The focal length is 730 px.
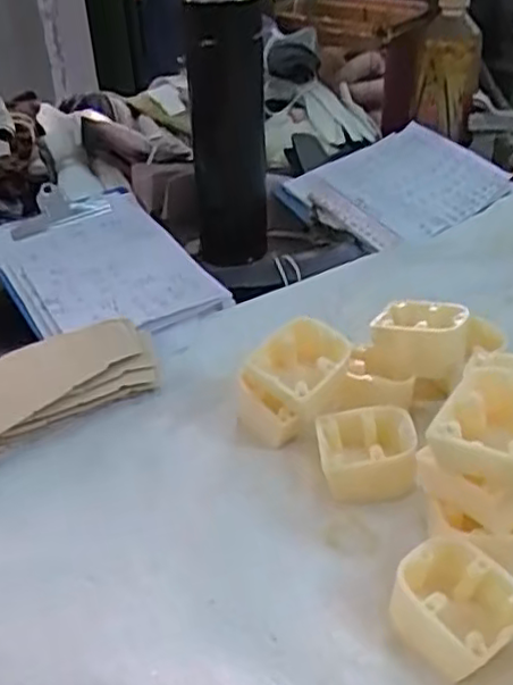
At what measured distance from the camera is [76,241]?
628mm

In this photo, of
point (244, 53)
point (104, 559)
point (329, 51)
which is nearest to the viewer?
point (104, 559)

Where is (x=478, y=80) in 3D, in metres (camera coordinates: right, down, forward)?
(0.246, -0.290, 0.834)

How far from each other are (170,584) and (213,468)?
92 millimetres

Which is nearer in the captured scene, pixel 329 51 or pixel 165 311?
pixel 165 311

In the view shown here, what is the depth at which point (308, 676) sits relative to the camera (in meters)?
0.331

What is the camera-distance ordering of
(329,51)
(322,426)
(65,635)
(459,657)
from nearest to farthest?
(459,657), (65,635), (322,426), (329,51)

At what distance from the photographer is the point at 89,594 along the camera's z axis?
36.9cm

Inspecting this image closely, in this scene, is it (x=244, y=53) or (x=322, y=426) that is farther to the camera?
(x=244, y=53)

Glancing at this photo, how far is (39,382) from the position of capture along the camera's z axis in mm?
465

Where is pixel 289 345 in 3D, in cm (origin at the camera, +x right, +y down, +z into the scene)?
(2.1, 0.2, 46.7)

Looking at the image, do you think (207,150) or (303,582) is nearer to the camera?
(303,582)

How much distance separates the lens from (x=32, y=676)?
1.078 ft

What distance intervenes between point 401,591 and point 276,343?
18.0 centimetres

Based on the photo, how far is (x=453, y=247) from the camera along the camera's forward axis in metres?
0.695

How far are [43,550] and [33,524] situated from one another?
0.024 m

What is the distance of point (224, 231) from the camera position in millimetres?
713

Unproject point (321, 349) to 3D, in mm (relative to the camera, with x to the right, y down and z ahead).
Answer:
(41, 5, 464)

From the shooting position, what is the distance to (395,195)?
757mm

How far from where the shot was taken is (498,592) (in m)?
0.353

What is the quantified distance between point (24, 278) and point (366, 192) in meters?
0.357

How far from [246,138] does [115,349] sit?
273 millimetres

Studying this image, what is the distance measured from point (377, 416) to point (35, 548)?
21.5 cm
